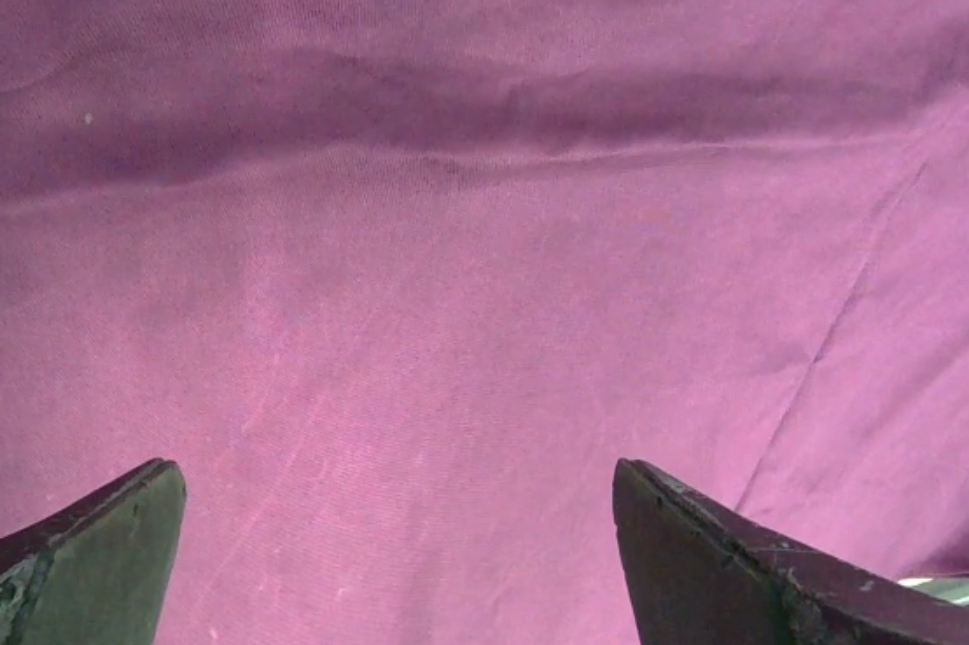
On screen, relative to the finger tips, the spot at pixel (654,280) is higher.
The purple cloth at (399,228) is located 7.2 cm from the end effector's fingertips.
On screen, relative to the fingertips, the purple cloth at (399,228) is higher.
